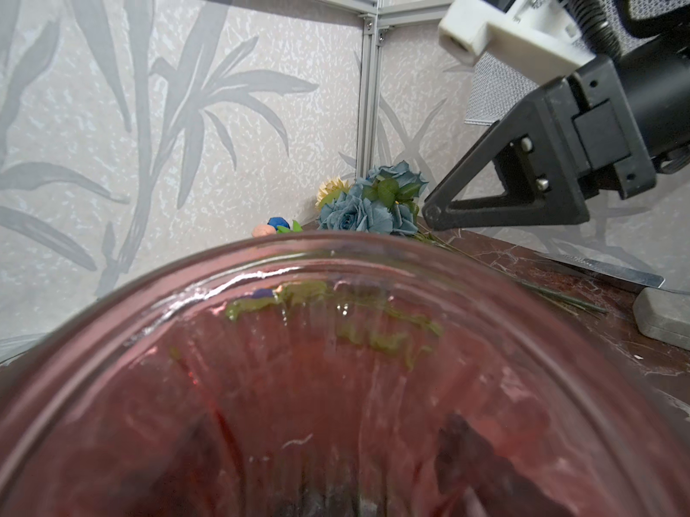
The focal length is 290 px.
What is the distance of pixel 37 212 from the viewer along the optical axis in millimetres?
313

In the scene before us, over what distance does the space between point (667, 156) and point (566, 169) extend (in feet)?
0.21

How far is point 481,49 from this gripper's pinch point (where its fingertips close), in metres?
0.22

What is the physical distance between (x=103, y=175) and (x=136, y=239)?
0.298 ft

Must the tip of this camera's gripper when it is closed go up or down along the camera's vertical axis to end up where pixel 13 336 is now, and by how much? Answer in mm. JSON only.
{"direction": "down", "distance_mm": 38}

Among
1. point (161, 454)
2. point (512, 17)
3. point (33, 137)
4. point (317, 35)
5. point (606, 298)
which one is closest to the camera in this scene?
point (161, 454)

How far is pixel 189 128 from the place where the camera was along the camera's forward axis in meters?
0.42

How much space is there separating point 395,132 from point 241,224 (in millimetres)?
424

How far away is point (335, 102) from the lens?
2.129ft

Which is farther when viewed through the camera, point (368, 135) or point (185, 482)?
point (368, 135)

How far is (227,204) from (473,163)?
17.36 inches

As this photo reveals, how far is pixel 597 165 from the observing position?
152mm

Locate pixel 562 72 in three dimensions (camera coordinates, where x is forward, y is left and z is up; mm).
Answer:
(171, -121, 98)

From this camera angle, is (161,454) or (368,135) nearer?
(161,454)

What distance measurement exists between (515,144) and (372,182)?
27.0 centimetres

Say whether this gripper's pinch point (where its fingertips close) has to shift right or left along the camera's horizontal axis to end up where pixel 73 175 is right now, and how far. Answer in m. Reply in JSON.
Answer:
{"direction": "left", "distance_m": 0.325}

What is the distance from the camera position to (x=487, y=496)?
0.224 feet

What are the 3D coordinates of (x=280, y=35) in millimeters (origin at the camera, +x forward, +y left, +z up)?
(492, 113, 360)

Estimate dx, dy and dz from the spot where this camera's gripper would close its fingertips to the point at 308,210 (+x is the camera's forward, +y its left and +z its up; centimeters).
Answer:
(58.6, 8.2, 15.8)

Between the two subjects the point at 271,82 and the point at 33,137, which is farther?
the point at 271,82

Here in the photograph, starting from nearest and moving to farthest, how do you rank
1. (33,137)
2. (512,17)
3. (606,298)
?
(512,17) → (33,137) → (606,298)

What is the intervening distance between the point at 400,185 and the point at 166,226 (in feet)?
1.19

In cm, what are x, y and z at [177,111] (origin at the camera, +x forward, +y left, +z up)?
(40.2, 24.3, 19.9)

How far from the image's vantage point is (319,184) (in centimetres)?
68.8

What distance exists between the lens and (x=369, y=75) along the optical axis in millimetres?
677

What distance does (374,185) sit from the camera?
422mm

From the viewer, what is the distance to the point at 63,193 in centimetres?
32.7
